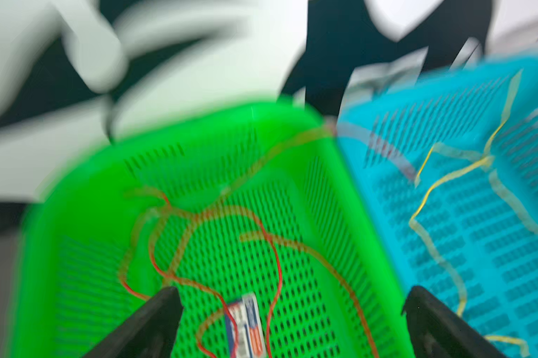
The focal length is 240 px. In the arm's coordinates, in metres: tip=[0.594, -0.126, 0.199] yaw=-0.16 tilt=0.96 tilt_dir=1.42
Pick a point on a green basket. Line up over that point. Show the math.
Green basket: pixel (73, 301)
Where the gripper would land: (291, 303)
Gap right in the picture ≈ -0.176 m
Gap up in the picture ≈ 0.002 m
Picture right, in the arm's axes = (cos(yaw), sin(yaw)) = (cos(-0.16), sin(-0.16)) = (0.987, -0.159)
Picture up, in the arm's axes = (-sin(yaw), cos(yaw)) = (0.159, 0.987)
Move = gap right · picture right + gap up · picture up = -0.176 · (0.987, -0.159) + 0.002 · (0.159, 0.987) = (-0.173, 0.030) m
New position = tip + move = (0.594, -0.126) + (-0.173, 0.030) = (0.421, -0.096) m
Length of the move = √((-0.173)² + 0.030²) = 0.176 m
Lined up already (within 0.02 m)? 0.176 ≥ 0.02, so no
